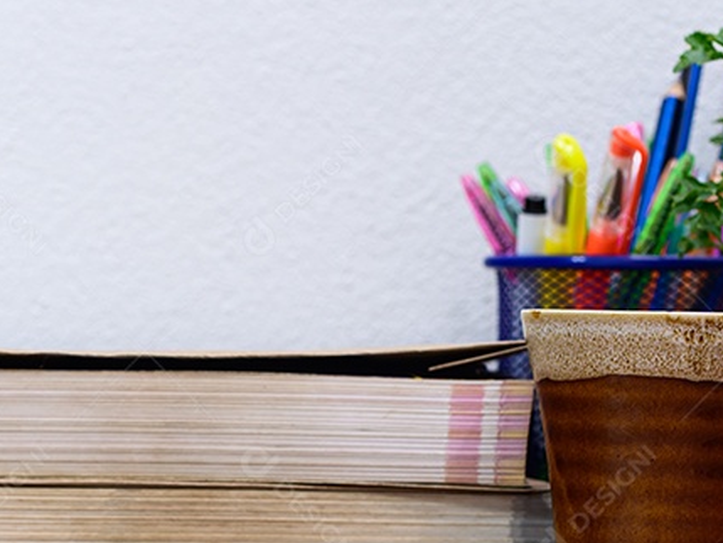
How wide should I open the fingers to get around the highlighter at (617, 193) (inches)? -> 0.6 in wide.
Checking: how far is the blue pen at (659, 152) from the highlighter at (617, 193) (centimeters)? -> Straight line: 4.8 cm.
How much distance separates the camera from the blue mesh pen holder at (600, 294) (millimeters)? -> It's roughly 628 mm from the lens.
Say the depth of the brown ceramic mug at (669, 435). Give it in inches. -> Roughly 22.5 in from the viewpoint.
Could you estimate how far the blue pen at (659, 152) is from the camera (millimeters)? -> 674 mm.
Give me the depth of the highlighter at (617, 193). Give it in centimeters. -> It's roughly 63.8 cm from the lens.
